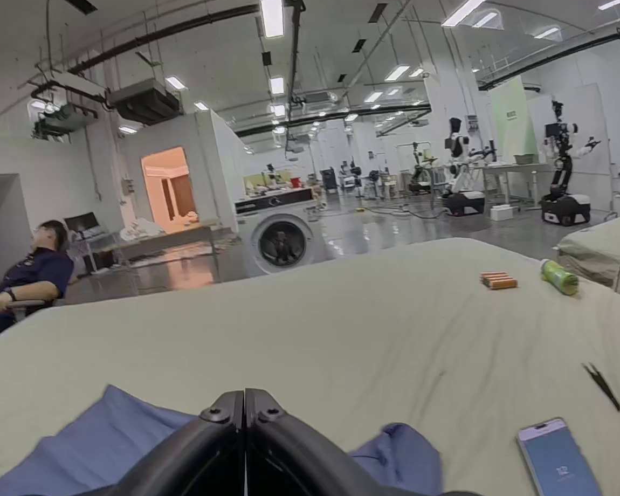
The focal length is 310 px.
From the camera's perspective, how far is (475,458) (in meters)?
0.27

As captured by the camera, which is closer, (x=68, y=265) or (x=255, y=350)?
(x=255, y=350)

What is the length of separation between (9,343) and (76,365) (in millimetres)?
525

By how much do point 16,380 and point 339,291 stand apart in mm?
933

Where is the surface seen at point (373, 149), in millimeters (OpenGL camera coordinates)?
(1798, 2666, -8054)

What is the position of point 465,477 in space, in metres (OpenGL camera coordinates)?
(0.185, -0.243, -0.250)

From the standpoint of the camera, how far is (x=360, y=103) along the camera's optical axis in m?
8.09

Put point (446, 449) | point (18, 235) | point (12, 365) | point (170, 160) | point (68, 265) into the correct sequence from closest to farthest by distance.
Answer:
1. point (446, 449)
2. point (12, 365)
3. point (68, 265)
4. point (18, 235)
5. point (170, 160)

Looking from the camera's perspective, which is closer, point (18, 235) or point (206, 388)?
point (206, 388)

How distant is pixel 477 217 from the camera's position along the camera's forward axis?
446.0cm

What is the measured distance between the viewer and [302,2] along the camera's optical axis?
3778mm

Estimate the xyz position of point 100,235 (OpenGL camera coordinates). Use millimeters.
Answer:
(-4384, 310, -5407)

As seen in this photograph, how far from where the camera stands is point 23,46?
3.50 meters

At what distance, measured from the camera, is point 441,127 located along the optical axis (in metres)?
6.69

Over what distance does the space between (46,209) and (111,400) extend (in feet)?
20.42

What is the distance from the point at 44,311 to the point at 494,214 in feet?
16.21

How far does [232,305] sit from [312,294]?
24.7 cm

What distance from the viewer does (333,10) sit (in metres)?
6.43

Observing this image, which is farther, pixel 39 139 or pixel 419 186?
pixel 419 186

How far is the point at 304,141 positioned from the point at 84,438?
8.34m

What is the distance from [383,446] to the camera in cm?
31.0

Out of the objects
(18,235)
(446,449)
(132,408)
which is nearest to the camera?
(446,449)

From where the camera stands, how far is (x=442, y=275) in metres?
0.85
